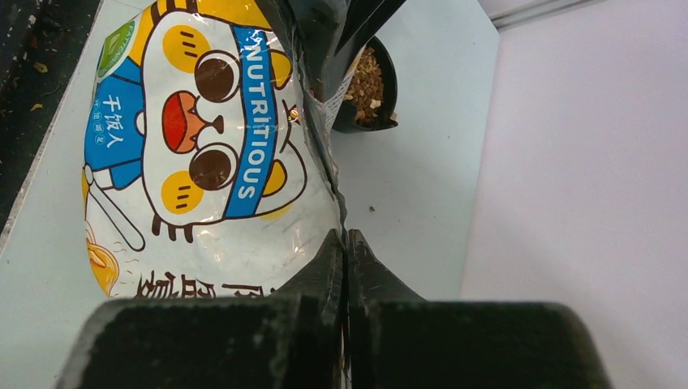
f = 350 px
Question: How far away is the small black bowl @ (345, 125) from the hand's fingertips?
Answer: 12.2 inches

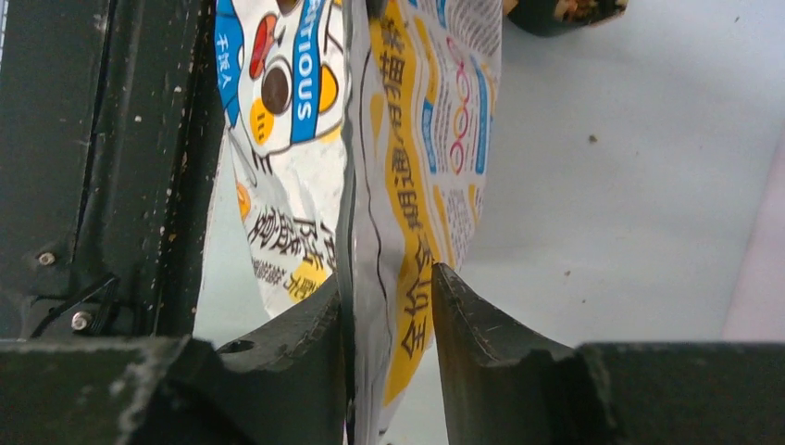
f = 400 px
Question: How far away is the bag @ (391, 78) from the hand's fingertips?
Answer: 2.9 inches

